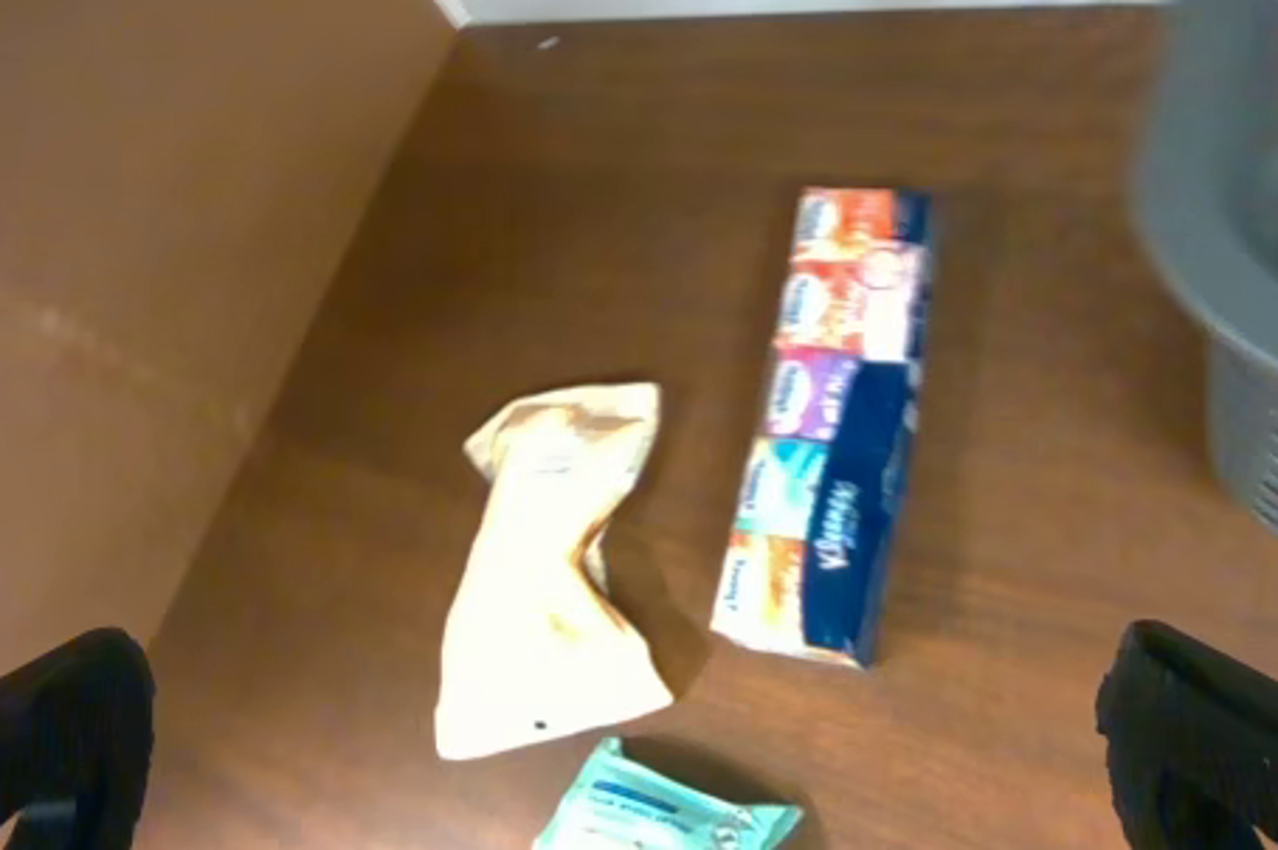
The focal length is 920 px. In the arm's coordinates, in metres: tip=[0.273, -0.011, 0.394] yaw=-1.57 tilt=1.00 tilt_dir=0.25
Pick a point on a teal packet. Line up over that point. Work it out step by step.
Teal packet: pixel (640, 817)
Spot straight below the gripper: (971, 816)
Error right in the picture ≈ -0.154 m
Error up in the picture ≈ 0.000 m
Picture right, in the arm's axes = (cos(yaw), sin(yaw)) = (cos(-1.57), sin(-1.57)) = (0.001, -1.000)
Picture up, in the arm's axes = (-sin(yaw), cos(yaw)) = (1.000, 0.001)
Move = error right × picture right + error up × picture up = -0.154 × (0.001, -1.000) + 0.000 × (1.000, 0.001) = (0.000, 0.154) m
Target = tip + move = (0.273, -0.011) + (0.000, 0.154) = (0.273, 0.143) m
Distance to move = √(0.000² + 0.154²) = 0.154 m
Lined up to begin with (within 0.02 m)? 0.154 ≥ 0.02, so no
